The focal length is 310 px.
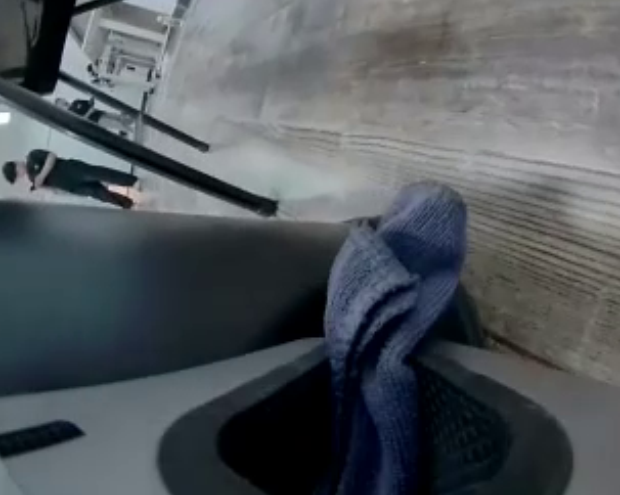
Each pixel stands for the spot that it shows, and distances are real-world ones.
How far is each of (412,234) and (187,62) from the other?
1627 mm

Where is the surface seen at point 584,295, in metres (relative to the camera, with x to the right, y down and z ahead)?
(0.129, 0.030, 0.115)

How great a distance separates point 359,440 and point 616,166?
0.160 metres

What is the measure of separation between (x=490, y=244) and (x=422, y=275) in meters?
0.093

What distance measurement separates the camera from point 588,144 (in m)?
0.106

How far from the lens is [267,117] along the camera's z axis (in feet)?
1.411

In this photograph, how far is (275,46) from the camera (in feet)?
1.392

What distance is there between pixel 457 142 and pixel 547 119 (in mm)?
59

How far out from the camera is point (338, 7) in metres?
0.285

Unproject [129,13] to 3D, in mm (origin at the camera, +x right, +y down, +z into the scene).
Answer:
(-1843, -2102, 2297)

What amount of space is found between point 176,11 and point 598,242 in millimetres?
2843

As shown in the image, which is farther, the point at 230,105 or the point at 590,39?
the point at 230,105

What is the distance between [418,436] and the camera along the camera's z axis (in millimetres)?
94

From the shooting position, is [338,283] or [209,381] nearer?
[209,381]

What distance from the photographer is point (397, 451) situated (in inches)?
3.67

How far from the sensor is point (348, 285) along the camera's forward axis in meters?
0.099

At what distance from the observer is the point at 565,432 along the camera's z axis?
4.8cm

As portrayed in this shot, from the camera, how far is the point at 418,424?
93 millimetres

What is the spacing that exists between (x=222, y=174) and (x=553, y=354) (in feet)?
1.971

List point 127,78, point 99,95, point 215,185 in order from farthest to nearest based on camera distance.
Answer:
1. point 127,78
2. point 99,95
3. point 215,185

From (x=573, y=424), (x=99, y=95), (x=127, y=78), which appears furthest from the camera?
(x=127, y=78)

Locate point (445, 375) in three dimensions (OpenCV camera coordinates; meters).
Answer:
(0.036, 0.037, 0.080)
